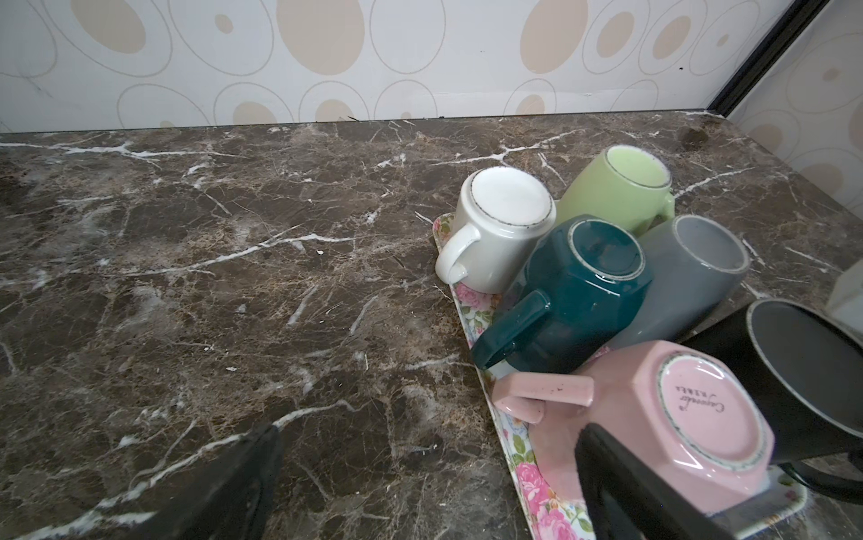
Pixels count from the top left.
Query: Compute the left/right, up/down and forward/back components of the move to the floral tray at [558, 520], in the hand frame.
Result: 8.9 cm to the right, then 14.3 cm down, then 4.8 cm forward
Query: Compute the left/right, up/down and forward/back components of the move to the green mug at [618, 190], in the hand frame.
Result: 16.0 cm to the right, then 3.1 cm up, then 18.7 cm forward
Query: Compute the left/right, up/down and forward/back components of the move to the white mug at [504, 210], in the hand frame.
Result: 6.5 cm to the right, then 1.9 cm up, then 17.5 cm forward
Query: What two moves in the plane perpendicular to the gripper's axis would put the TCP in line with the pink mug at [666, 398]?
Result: 11.3 cm to the right, then 2.5 cm down
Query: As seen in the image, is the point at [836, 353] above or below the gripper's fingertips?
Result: above
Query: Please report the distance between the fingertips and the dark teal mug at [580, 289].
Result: approx. 13.0 cm
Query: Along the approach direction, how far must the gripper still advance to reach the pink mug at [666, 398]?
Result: approx. 3.8 cm
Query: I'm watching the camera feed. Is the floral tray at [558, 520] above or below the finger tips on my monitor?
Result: below
